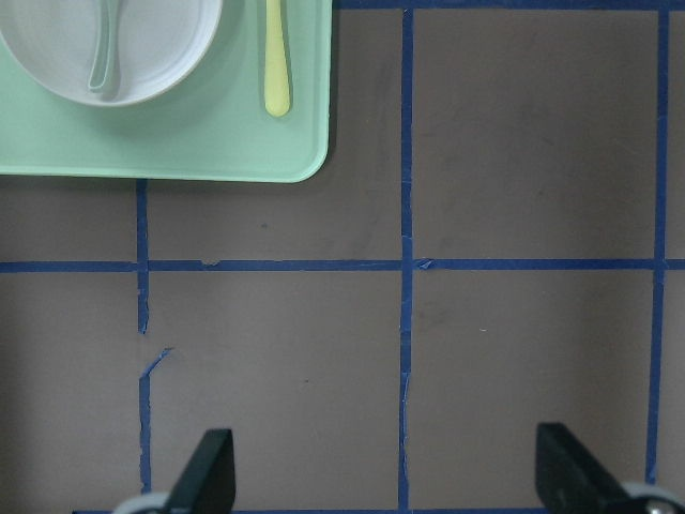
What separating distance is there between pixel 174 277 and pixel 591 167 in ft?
1.301

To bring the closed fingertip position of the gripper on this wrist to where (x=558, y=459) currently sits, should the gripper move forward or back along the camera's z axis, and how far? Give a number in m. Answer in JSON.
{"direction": "back", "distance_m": 0.030}

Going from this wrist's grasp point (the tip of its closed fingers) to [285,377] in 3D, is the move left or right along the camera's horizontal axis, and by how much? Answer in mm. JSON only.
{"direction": "left", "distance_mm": 67}

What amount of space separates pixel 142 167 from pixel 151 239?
2.57 inches

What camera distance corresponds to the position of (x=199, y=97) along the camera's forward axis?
447mm

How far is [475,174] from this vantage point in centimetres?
45.6

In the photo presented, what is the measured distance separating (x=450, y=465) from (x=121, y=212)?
0.387m

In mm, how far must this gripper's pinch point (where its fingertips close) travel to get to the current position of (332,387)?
313

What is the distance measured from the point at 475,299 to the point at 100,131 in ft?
1.232

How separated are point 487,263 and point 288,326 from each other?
0.194 metres

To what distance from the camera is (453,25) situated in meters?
0.447

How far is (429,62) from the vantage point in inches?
17.68

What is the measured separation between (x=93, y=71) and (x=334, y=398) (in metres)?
0.368

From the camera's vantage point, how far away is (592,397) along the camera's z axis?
47.1 centimetres

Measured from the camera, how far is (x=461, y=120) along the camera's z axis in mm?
453

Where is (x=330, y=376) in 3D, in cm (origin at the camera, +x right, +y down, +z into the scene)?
(-1.3, 11.0, 46.5)

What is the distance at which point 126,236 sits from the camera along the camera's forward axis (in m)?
0.454

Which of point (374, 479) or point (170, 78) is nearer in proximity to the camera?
point (170, 78)

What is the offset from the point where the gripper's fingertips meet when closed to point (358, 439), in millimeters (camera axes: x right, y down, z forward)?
(1, 113, 309)

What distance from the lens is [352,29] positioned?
1.465 ft

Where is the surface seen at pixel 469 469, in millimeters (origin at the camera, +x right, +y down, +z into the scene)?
(119, 201, 473)

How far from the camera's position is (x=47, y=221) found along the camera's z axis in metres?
0.452

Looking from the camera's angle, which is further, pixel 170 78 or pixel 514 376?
pixel 514 376

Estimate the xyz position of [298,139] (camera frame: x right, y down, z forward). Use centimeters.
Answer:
(-4.2, -10.8, 45.0)
